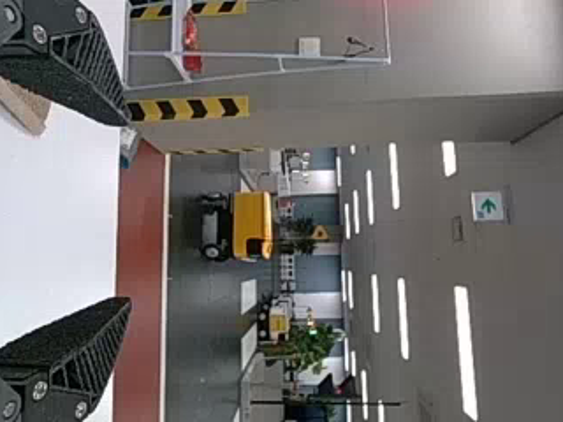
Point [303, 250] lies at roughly one thousand three hundred nine centimetres from the camera.
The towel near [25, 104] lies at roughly thirty-nine centimetres from the camera.
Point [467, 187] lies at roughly three hundred seventy-one centimetres from the camera.
